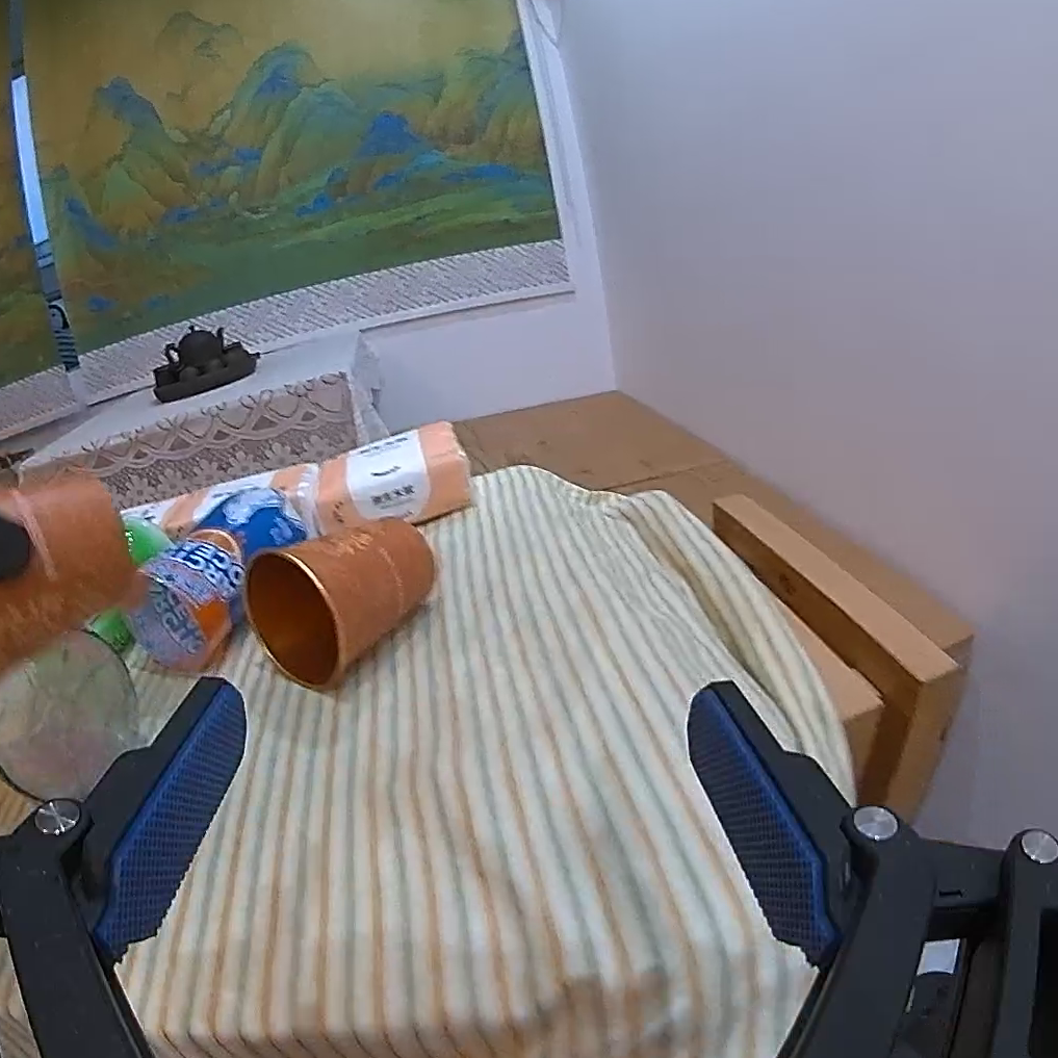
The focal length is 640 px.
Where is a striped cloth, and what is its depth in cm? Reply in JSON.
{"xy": [463, 877], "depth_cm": 19.0}
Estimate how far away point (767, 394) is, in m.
1.06
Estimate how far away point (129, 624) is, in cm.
34.2
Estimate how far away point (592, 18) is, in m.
1.22
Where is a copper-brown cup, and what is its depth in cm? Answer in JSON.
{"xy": [359, 577], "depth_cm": 29.8}
